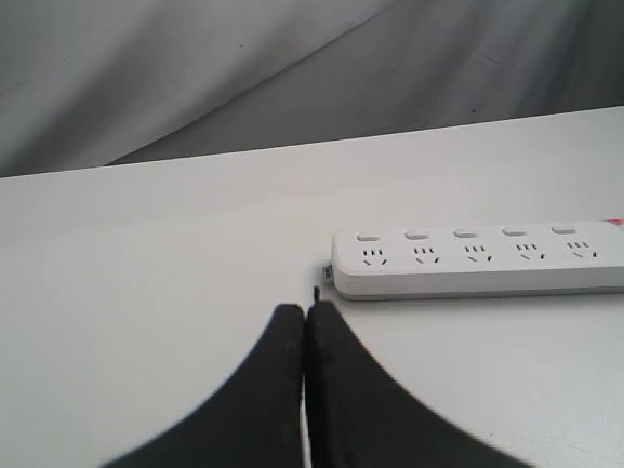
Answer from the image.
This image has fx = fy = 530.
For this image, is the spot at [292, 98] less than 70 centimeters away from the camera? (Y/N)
N

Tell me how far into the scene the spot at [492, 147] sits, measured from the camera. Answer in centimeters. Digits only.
70.0

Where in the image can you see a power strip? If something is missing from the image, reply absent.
[487, 261]

